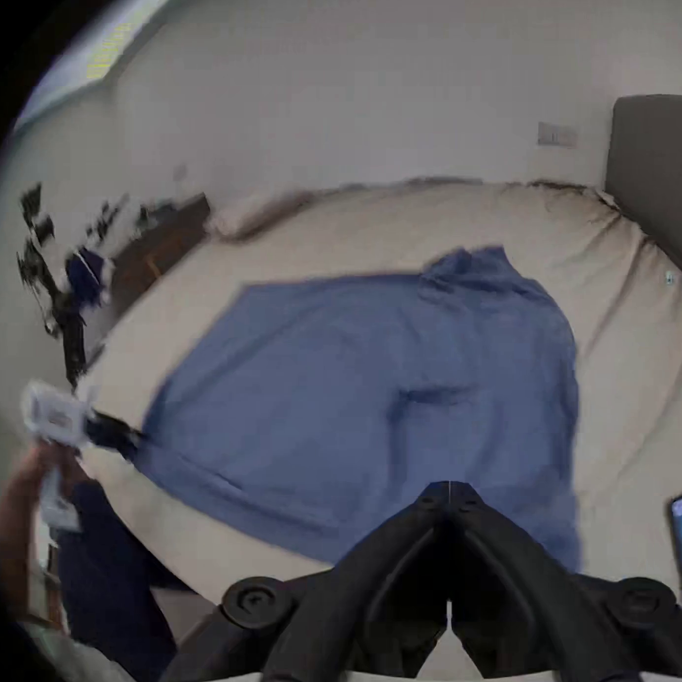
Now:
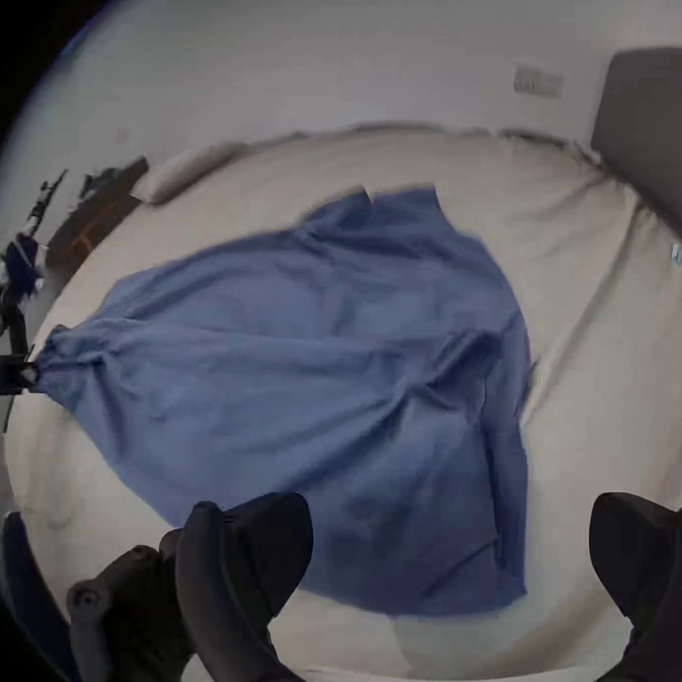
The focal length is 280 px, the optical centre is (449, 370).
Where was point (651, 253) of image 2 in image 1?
[651, 279]
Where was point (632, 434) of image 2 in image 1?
[630, 371]
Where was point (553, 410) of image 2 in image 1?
[590, 360]
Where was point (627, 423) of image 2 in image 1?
[627, 367]
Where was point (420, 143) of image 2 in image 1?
[477, 201]
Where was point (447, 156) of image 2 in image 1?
[502, 215]
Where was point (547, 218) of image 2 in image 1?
[577, 263]
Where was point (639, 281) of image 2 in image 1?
[635, 298]
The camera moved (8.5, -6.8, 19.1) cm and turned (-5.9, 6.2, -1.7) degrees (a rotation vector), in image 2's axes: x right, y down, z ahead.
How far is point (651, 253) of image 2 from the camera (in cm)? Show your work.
Match in image 1: (651, 279)
Lens distortion: too large to triangulate
Depth by eye ≈ 29.4 cm
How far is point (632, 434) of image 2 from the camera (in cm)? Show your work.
Match in image 1: (630, 371)
Lens distortion: too large to triangulate
Depth by eye ≈ 15.5 cm
